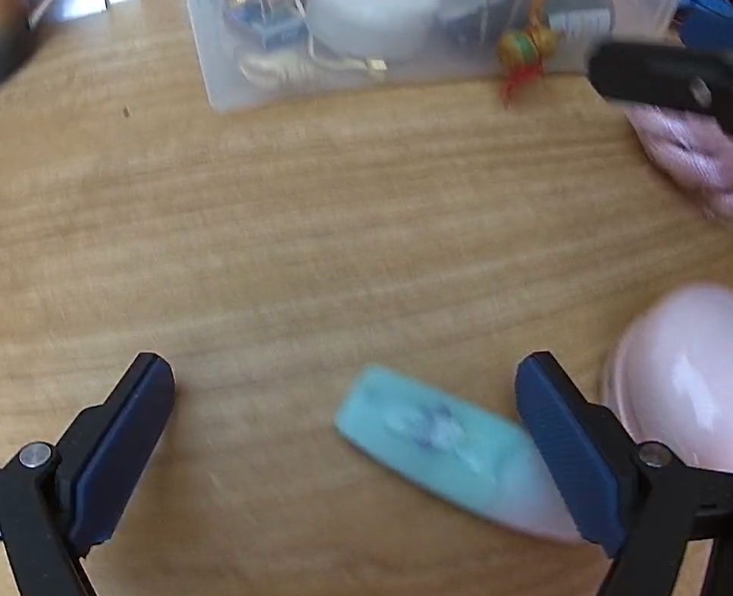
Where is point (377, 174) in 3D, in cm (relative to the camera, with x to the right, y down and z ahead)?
(0.4, -4.5, 16.8)

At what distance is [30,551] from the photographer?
0.047 meters

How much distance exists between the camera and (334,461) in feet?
0.382

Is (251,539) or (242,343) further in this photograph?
(242,343)

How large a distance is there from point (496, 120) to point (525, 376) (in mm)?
128

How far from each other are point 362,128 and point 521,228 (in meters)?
0.075

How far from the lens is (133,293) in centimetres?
13.4

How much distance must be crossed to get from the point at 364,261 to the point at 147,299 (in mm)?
70

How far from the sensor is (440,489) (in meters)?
0.108

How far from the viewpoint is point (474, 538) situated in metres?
0.108

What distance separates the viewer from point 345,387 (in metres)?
0.127

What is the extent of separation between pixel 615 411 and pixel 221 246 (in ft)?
0.427

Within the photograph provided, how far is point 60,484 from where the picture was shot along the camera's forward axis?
63 millimetres

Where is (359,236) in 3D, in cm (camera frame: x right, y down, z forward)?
(-0.2, -2.0, 15.3)

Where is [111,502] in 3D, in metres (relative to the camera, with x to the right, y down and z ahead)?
(-0.047, 0.040, 0.072)

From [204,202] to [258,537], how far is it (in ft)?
0.364

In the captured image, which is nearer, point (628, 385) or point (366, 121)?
point (628, 385)

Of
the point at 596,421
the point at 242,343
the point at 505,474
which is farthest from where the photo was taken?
the point at 242,343

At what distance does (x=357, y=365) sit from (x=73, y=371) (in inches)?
3.35

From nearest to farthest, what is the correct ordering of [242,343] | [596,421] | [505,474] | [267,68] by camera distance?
[596,421], [505,474], [242,343], [267,68]

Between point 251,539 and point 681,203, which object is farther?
point 681,203

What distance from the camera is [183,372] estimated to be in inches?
4.88

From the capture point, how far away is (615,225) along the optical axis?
0.166 meters
